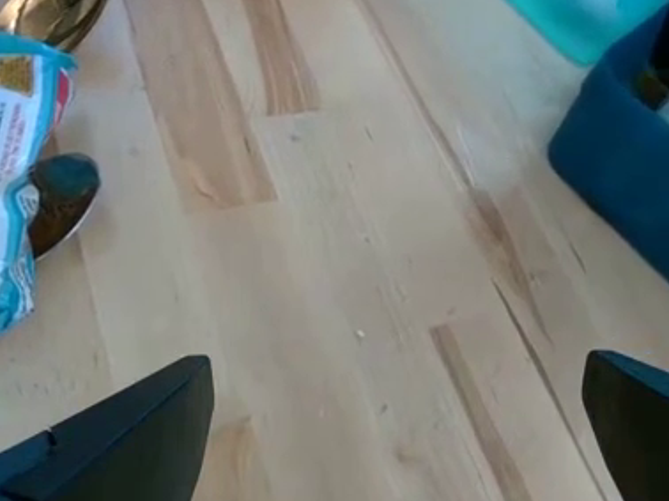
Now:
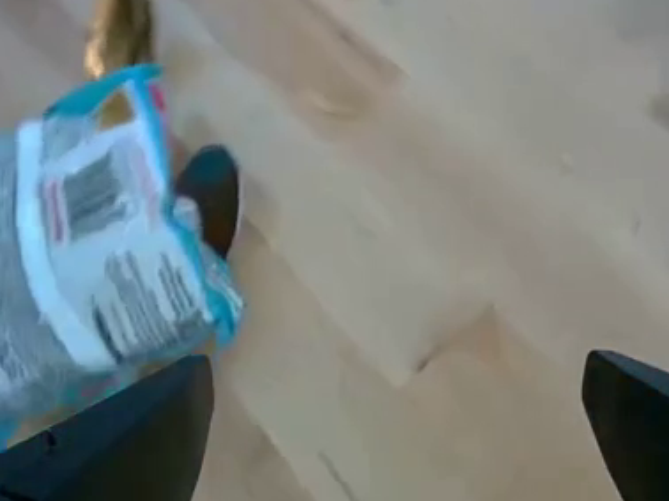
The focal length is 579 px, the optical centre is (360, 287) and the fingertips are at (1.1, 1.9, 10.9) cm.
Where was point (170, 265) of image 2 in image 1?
out of view
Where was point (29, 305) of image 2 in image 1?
out of view
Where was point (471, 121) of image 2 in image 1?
[309, 264]
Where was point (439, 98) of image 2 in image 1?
[294, 234]
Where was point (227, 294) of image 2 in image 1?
[22, 291]
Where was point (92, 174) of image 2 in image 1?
out of view
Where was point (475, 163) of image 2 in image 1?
[295, 297]
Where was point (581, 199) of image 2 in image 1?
[356, 367]
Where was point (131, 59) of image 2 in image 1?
[53, 40]
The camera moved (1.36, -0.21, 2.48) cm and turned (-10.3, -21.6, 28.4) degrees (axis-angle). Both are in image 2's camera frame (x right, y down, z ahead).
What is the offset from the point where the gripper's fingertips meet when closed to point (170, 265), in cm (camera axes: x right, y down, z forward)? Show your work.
Match in image 1: out of view, so can't triangulate
Depth ≈ 19.1 cm
Right of the camera = (x - centre x) × depth / focal length = (170 - 360) × 19.1 / 579 = -6.3 cm
Down from the camera = (y - centre y) × depth / focal length = (265 - 287) × 19.1 / 579 = -0.7 cm
Offset = (right, down, depth) - fingertips = (-6.3, -0.7, 19.1) - (1.1, 1.9, 10.9) = (-7.4, -2.6, 8.2) cm
Between the fingers? no
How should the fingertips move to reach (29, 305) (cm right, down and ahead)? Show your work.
Match in image 1: out of view, so can't triangulate
Depth ≈ 18.4 cm
Right of the camera = (x - centre x) × depth / focal length = (29 - 360) × 18.4 / 579 = -10.5 cm
Down from the camera = (y - centre y) × depth / focal length = (305 - 287) × 18.4 / 579 = 0.6 cm
Offset = (right, down, depth) - fingertips = (-10.5, 0.6, 18.4) - (1.1, 1.9, 10.9) = (-11.6, -1.3, 7.5) cm
Between the fingers? no
